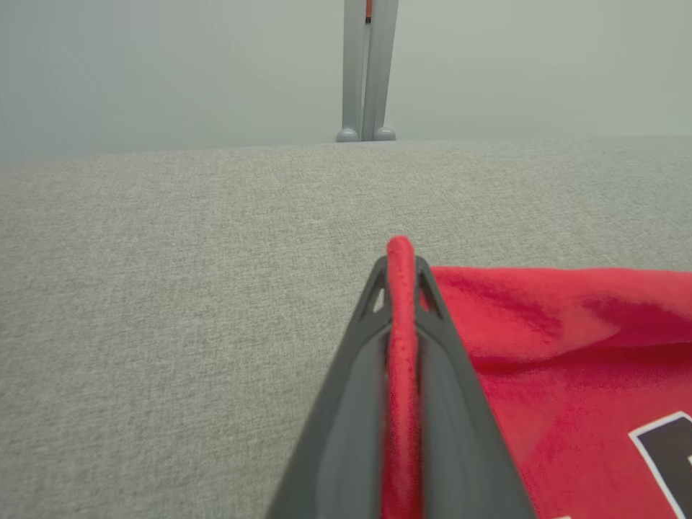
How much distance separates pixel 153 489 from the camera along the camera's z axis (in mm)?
126

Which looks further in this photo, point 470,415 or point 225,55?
point 225,55

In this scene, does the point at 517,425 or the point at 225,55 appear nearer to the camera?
the point at 517,425

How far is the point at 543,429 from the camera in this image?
0.454 feet

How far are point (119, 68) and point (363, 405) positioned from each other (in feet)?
1.929

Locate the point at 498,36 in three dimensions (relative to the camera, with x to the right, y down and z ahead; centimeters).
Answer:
(25.0, -36.9, 53.7)

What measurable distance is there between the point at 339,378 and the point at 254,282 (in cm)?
12.9

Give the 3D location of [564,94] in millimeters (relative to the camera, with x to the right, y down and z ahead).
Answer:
(430, -329, 634)

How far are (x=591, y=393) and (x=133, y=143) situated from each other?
635 millimetres

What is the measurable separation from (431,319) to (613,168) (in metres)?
0.342

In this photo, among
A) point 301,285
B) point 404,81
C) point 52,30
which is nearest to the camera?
point 301,285

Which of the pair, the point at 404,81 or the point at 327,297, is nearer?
the point at 327,297

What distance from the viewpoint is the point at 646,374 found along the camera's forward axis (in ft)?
0.505

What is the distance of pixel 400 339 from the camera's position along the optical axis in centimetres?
7.5

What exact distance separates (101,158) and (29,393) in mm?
210

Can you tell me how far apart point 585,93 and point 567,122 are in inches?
2.54

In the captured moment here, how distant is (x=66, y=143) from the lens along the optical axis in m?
0.536

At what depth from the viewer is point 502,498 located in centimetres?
4.9

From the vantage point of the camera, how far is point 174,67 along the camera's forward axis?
1.624ft

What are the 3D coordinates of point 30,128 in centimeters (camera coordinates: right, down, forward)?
(-43.4, -18.1, 51.2)

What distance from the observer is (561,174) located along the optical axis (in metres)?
0.286

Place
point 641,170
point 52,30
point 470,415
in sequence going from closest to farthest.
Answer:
point 470,415
point 641,170
point 52,30

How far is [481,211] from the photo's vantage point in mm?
238
